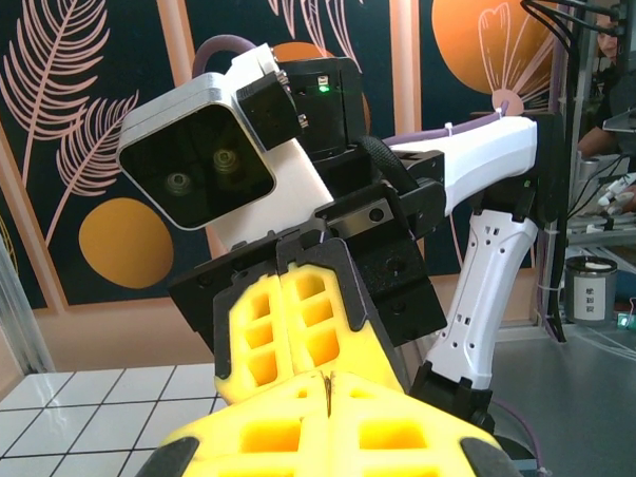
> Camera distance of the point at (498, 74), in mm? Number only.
649
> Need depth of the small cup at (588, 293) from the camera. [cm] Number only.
72.9
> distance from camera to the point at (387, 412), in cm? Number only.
7.2
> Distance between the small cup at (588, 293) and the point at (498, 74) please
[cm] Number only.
41.3
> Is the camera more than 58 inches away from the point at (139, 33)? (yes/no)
no
